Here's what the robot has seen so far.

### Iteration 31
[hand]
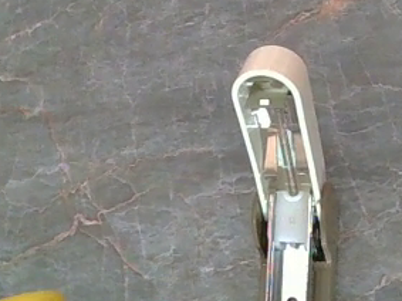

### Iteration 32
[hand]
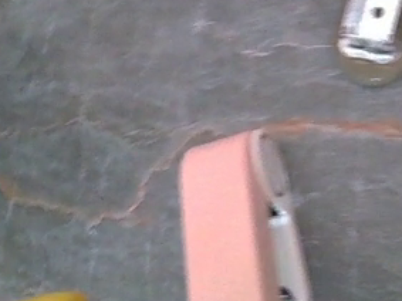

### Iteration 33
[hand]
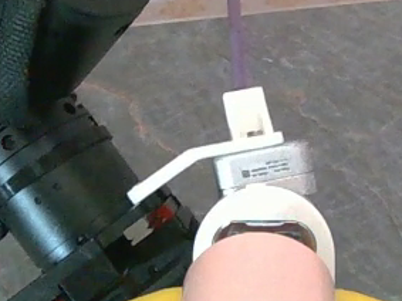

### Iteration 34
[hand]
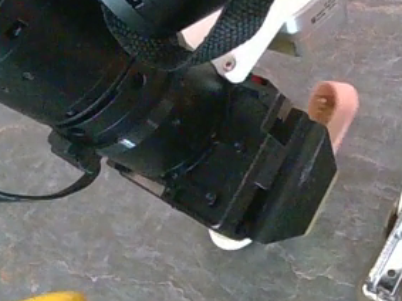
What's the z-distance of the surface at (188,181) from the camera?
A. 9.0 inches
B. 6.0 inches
A
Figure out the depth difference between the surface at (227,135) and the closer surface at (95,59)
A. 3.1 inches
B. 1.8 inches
B
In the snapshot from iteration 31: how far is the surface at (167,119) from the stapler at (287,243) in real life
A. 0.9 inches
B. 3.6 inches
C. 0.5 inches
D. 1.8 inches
B
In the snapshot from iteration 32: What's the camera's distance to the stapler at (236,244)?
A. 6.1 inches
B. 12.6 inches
A
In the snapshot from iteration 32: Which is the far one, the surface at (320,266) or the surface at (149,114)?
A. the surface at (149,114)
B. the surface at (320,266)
A
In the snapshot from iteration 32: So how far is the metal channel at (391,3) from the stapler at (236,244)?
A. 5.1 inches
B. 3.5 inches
B
